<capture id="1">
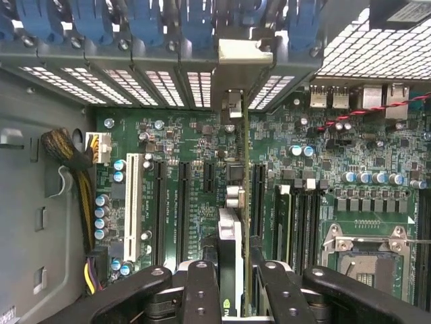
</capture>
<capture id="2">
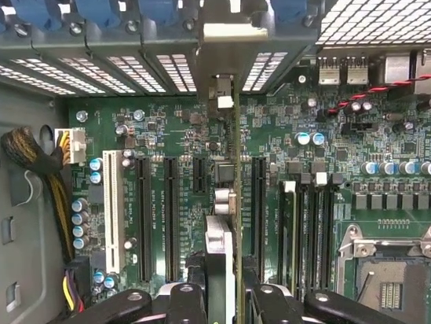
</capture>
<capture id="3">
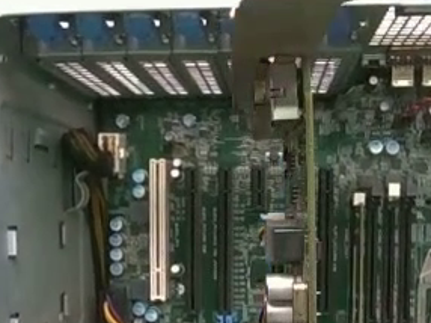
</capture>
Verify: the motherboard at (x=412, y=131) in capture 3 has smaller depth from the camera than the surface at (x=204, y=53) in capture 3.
No
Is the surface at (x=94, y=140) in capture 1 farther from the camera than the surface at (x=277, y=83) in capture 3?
Yes
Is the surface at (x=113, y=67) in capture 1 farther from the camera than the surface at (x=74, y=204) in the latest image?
No
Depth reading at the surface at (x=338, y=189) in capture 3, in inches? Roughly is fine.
Approximately 14 inches
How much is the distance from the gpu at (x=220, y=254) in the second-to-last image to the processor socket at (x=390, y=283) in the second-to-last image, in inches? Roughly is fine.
Approximately 6 inches
